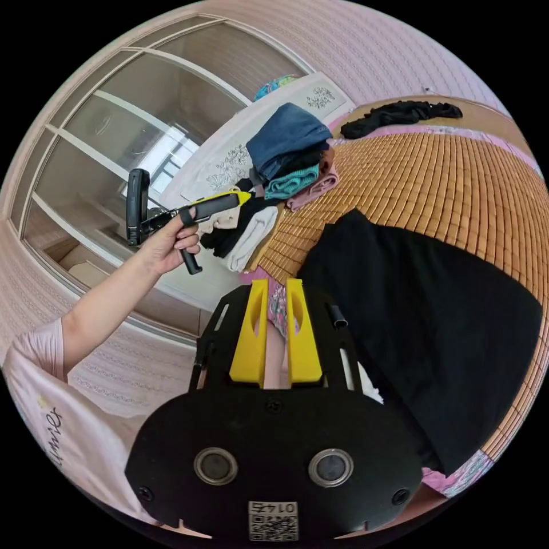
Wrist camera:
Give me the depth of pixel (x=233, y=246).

~601 mm.

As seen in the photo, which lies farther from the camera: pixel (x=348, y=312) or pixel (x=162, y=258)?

Pixel (x=348, y=312).

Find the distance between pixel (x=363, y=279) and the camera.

~283 mm.

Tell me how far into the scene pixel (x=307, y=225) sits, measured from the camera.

~541 mm.

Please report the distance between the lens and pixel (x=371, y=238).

~300 mm.

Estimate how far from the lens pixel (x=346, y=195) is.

~469 mm.

